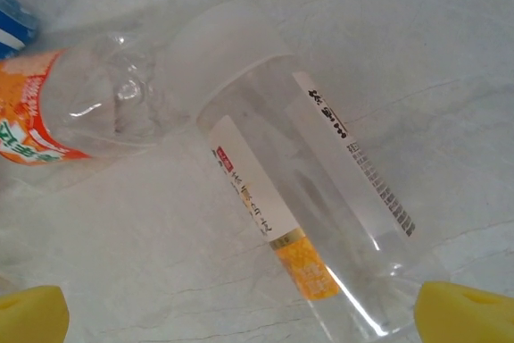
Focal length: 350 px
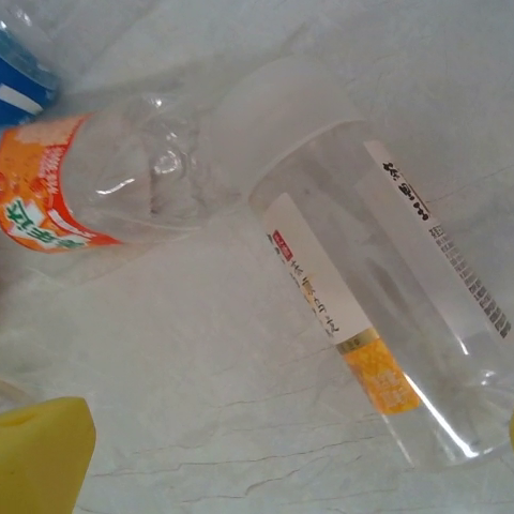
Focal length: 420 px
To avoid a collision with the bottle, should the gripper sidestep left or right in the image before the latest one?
Left

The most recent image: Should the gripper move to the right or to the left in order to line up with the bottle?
Right

